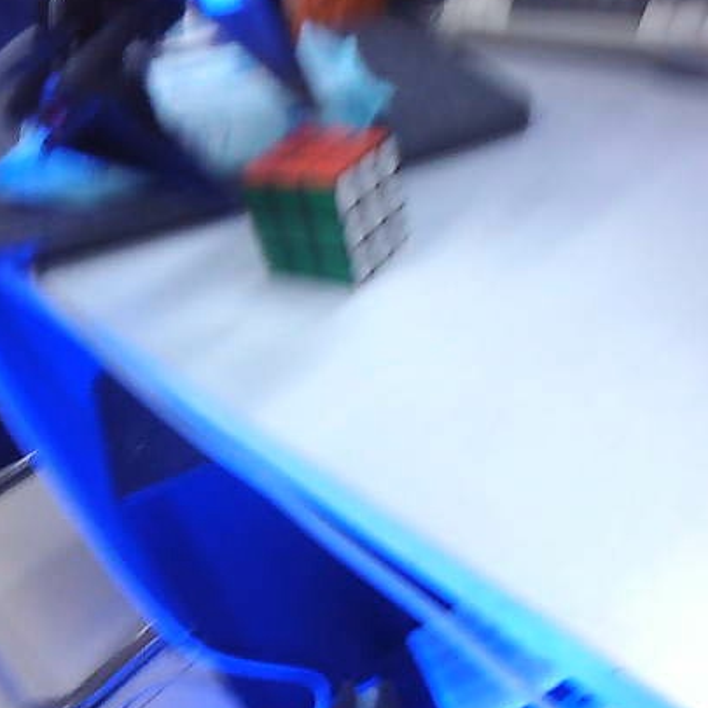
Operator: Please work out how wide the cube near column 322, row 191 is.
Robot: 7.7 cm
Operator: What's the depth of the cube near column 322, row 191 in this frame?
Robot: Looks like 36.9 cm.
